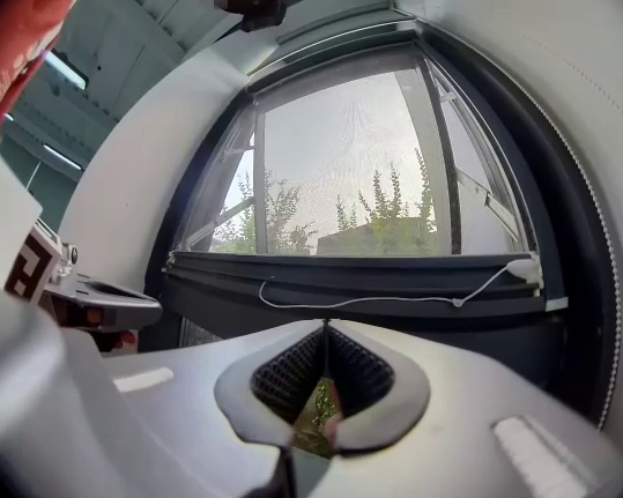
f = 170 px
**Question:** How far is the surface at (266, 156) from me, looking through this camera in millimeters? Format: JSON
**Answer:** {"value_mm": 667}

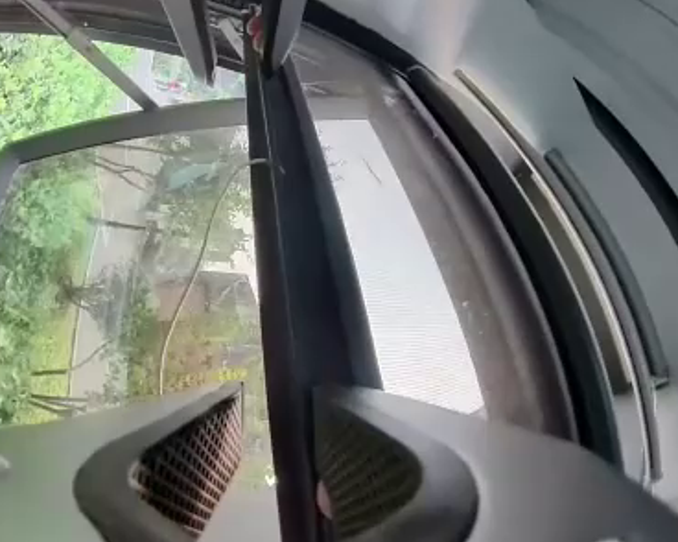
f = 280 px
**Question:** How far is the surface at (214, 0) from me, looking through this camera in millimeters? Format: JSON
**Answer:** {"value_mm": 255}

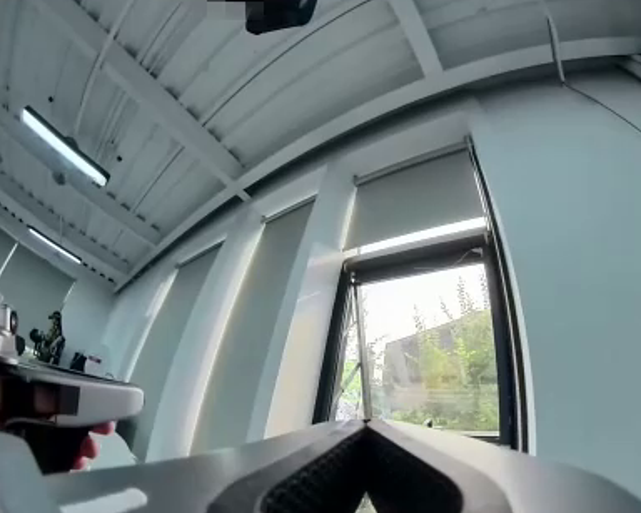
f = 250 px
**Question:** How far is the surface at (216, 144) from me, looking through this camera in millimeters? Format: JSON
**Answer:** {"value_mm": 2065}

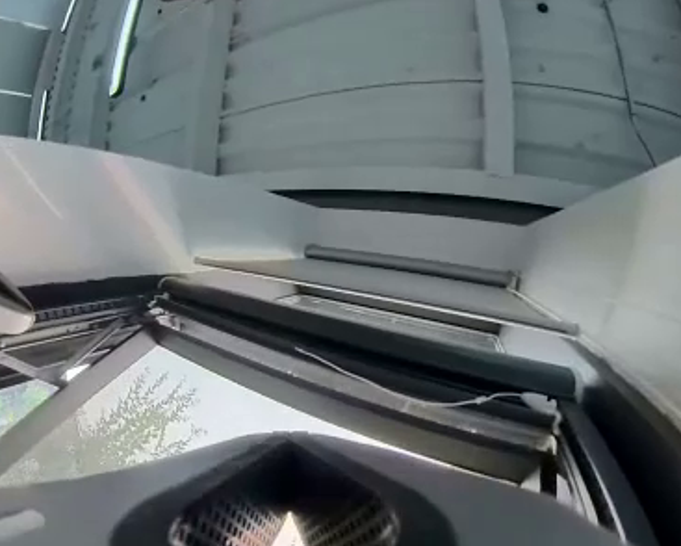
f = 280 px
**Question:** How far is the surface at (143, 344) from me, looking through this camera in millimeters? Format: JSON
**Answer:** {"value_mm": 451}

